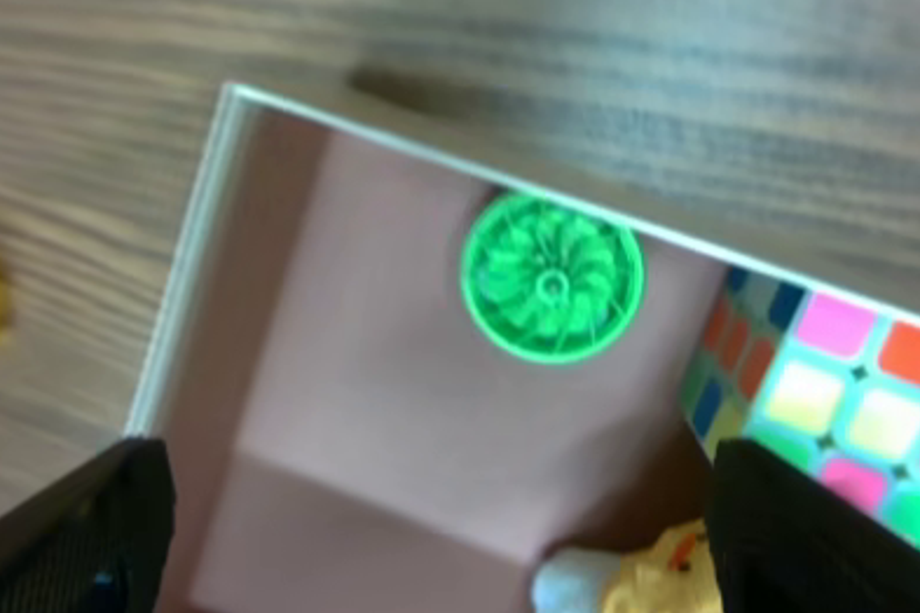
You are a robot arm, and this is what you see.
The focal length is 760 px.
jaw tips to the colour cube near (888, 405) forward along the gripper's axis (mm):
67
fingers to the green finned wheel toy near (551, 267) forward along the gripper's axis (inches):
4.5
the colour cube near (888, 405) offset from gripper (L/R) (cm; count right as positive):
10.6
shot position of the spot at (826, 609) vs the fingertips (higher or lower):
lower
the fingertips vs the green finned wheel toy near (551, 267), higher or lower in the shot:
lower
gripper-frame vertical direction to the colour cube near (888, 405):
down
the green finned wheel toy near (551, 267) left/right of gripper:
right
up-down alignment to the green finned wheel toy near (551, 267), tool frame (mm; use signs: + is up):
-34
